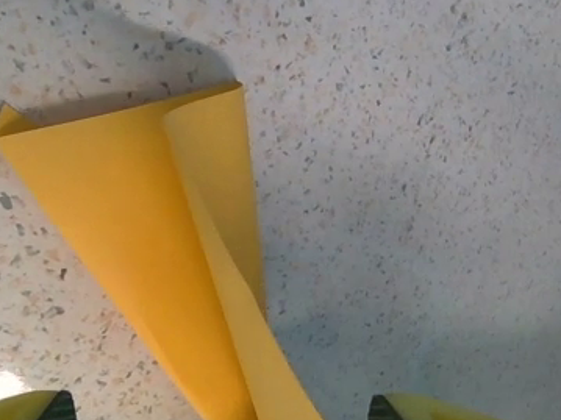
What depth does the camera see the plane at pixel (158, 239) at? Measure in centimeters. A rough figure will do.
about 19 centimeters

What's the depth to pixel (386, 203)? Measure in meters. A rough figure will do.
about 0.29 meters

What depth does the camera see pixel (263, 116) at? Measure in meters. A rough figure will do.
about 0.22 meters

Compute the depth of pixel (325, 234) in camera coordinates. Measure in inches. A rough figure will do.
about 10 inches

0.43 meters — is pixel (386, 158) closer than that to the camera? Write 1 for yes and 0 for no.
1

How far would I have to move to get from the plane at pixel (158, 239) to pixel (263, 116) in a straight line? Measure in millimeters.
about 61 millimeters

